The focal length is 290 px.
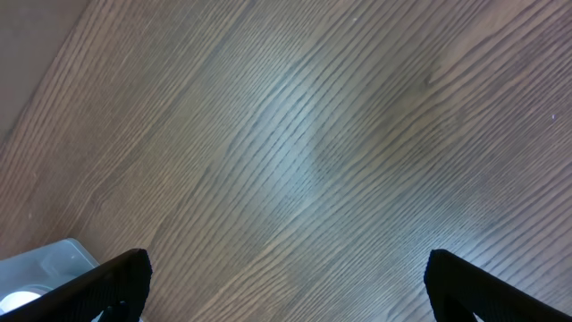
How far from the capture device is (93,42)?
0.370 metres

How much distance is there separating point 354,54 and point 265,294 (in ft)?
1.031

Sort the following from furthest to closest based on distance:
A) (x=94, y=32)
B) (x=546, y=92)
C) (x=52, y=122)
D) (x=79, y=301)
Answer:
(x=52, y=122) → (x=94, y=32) → (x=546, y=92) → (x=79, y=301)

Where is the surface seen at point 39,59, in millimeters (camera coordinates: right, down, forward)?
(-329, -136, 388)

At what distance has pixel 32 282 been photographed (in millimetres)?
369

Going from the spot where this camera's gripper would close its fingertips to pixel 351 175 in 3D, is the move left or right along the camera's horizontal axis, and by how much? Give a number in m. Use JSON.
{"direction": "right", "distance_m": 0.079}

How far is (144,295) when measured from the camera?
94 mm

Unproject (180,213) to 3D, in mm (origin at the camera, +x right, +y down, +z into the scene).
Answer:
(-135, 71, 383)

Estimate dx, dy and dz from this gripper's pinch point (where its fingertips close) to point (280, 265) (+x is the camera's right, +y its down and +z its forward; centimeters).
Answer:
(-0.4, 9.9, 27.3)

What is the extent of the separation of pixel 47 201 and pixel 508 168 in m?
0.597

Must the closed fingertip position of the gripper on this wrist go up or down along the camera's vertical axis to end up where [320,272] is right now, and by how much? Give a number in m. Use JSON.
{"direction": "down", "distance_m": 0.105}

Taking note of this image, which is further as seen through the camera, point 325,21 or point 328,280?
point 328,280

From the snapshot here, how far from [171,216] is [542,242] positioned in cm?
43.4

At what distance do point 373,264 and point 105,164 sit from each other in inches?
14.71

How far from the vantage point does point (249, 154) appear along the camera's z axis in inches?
13.90

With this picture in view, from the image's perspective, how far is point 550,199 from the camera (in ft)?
0.983

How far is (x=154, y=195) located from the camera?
1.268 ft

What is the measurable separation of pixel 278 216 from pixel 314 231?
0.047 meters

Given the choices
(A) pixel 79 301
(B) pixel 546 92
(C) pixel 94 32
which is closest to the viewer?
(A) pixel 79 301

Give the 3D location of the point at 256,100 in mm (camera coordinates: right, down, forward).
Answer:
(-31, -70, 342)

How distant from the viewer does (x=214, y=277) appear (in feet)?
1.275

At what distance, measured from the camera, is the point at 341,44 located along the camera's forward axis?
31.5cm

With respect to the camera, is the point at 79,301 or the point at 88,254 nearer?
the point at 79,301

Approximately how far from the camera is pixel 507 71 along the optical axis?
0.951 ft

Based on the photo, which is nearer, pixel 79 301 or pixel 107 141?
pixel 79 301

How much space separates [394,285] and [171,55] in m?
0.387

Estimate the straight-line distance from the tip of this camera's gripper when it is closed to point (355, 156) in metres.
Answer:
0.252
